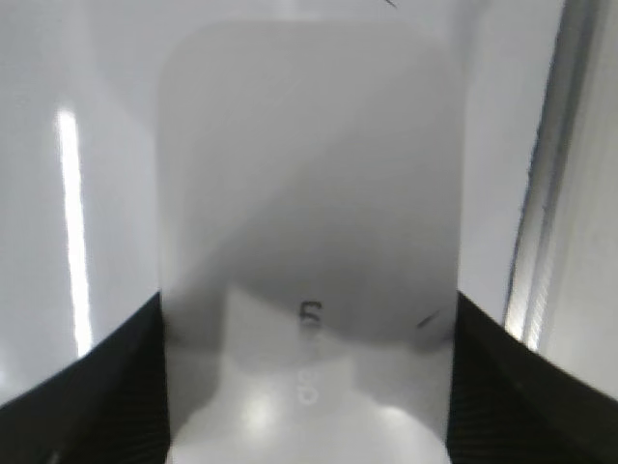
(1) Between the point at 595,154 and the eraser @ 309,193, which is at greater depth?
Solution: The point at 595,154 is farther.
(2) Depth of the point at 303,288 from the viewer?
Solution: Its depth is about 0.094 m.
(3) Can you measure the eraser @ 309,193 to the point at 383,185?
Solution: Estimated: 0.015 m.
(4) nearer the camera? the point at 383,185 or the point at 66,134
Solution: The closer one is the point at 383,185.
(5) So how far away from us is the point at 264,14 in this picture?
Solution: Around 0.215 m.
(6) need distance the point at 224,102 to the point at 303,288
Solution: I get 0.039 m.
